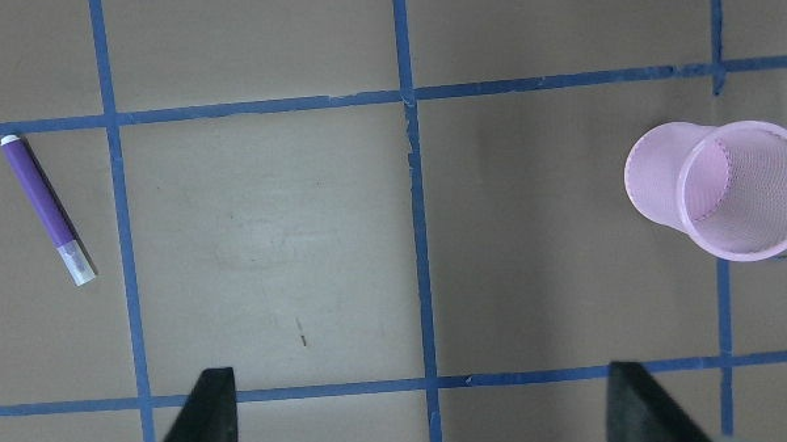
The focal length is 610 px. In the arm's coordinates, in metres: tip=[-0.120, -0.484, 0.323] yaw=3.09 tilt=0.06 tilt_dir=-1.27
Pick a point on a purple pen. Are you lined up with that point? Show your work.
Purple pen: at (47, 209)
Going straight down, the gripper lands at: (398, 207)
Offset right in the image ~ -0.286 m
Offset up in the image ~ 0.004 m
Image right, in the arm's axes = (cos(yaw), sin(yaw)) = (cos(3.09), sin(3.09)) = (-0.999, 0.052)
Image up, in the arm's axes = (-sin(yaw), cos(yaw)) = (-0.052, -0.999)
Move = offset right * image right + offset up * image up = -0.286 * (-0.999, 0.052) + 0.004 * (-0.052, -0.999) = (0.286, -0.019) m
New position = tip + move = (-0.120, -0.484) + (0.286, -0.019) = (0.166, -0.503) m
Distance to move = sqrt(0.286**2 + (-0.019)**2) = 0.287 m
Lined up (within 0.02 m)? 0.287 >= 0.02, so no
